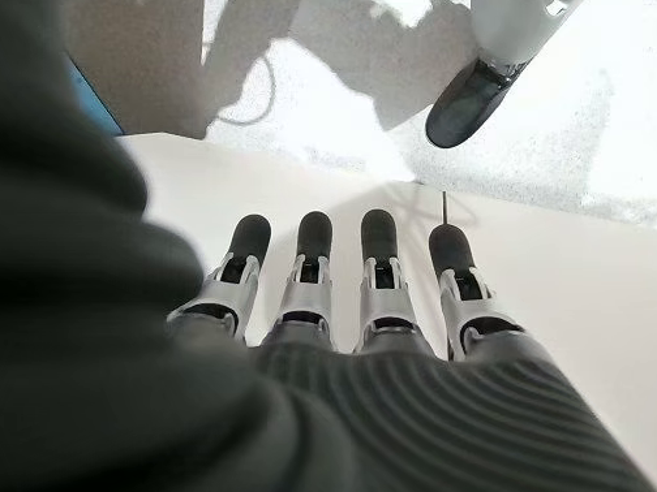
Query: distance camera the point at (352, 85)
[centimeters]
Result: 57.5 cm
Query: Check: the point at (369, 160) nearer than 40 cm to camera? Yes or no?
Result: No
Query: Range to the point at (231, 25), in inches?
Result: 22.6 in
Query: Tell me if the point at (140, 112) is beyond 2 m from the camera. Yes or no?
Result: No
